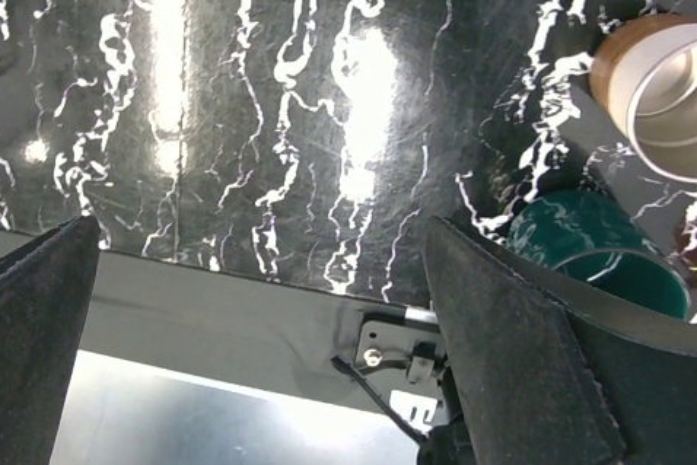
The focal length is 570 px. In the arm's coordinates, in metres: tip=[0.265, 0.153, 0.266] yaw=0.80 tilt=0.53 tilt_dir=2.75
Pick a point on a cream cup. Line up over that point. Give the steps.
Cream cup: at (675, 96)
Where the gripper would land: (344, 43)
Gap right in the picture ≈ 0.205 m
Gap up in the picture ≈ -0.024 m
Picture right, in the arm's axes = (cos(yaw), sin(yaw)) = (cos(0.80), sin(0.80)) = (0.697, 0.717)
Picture up, in the arm's axes = (-sin(yaw), cos(yaw)) = (-0.717, 0.697)
Move = gap right · picture right + gap up · picture up = 0.205 · (0.697, 0.717) + (-0.024) · (-0.717, 0.697) = (0.160, 0.130) m
Goal = tip + move = (0.265, 0.153) + (0.160, 0.130) = (0.425, 0.283) m
Distance to move = √(0.160² + 0.130²) = 0.206 m
Already lined up (within 0.02 m)? 0.206 ≥ 0.02, so no
